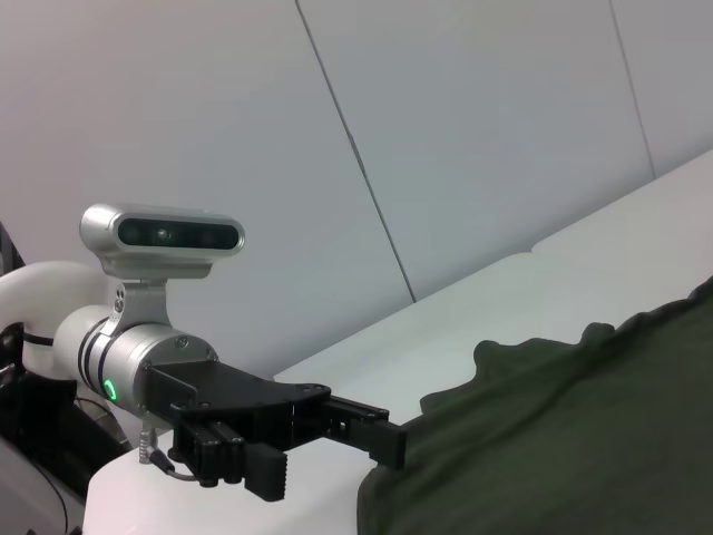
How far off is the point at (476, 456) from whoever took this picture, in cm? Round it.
roughly 52 cm

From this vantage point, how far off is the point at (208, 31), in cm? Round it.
roughly 74 cm

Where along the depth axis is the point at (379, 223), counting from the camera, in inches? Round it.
roughly 34 in

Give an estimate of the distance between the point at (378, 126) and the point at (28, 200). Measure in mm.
roughly 401 mm

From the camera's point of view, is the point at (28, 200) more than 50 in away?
no

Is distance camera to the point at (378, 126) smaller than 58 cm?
no

